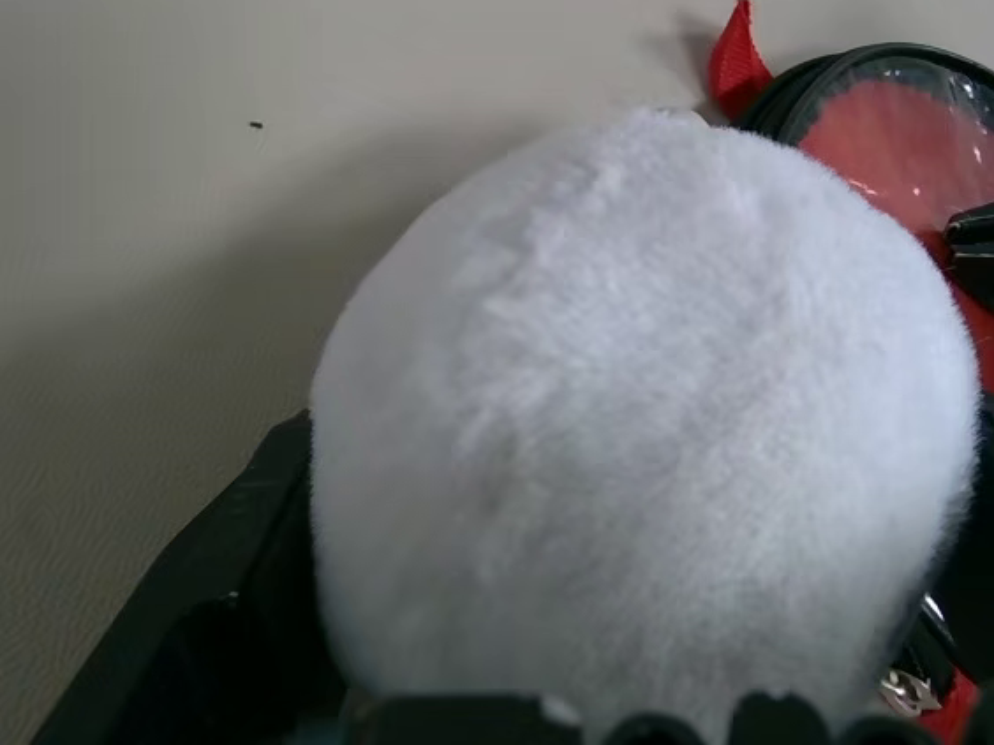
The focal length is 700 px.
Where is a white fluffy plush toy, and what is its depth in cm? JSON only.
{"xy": [644, 430], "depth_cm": 6.0}
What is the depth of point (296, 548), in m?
0.07
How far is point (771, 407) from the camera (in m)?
0.06
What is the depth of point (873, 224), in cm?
6.9
